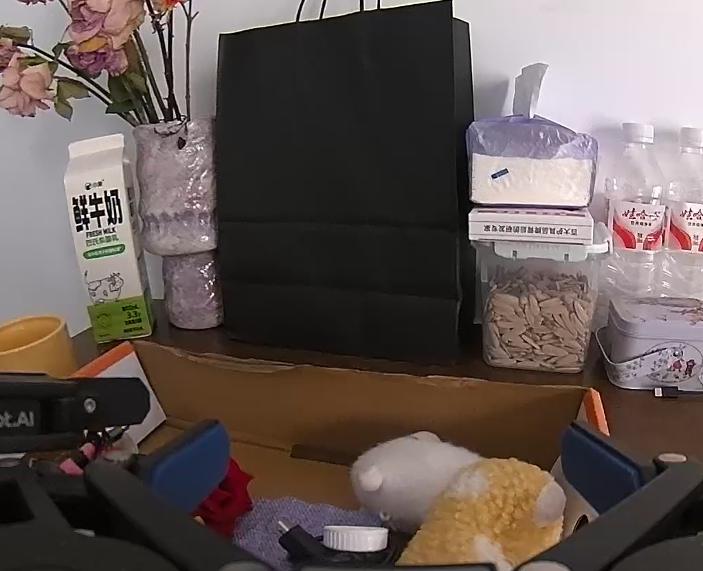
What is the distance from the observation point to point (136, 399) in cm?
16.5

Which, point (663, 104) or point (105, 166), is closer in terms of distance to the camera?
point (663, 104)

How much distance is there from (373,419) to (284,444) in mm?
73

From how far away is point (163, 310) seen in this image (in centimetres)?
63.9

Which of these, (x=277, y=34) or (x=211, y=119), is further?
(x=211, y=119)

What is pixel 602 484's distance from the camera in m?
0.097

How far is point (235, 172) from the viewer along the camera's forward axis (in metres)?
0.501

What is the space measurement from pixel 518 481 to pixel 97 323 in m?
0.498

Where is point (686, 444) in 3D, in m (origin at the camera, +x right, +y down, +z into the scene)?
(0.242, 0.115, 0.300)

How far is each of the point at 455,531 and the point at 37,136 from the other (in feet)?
2.949

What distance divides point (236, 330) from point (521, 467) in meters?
0.393

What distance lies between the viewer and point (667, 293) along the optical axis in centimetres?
42.6

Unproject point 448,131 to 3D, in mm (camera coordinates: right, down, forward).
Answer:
(78, -127, 402)

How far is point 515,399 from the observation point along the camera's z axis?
0.908ft

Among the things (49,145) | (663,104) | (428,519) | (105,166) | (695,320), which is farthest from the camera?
(49,145)

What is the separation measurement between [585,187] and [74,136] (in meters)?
0.741

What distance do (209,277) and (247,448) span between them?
10.59 inches

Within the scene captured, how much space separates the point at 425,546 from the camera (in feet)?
0.627

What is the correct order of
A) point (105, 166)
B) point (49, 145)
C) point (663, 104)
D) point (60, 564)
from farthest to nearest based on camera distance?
point (49, 145) → point (105, 166) → point (663, 104) → point (60, 564)

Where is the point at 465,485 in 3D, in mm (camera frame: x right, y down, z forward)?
(51, 91, 216)

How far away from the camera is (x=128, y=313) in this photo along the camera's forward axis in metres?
0.549

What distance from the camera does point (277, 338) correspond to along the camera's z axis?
530mm

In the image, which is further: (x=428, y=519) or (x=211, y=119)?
(x=211, y=119)
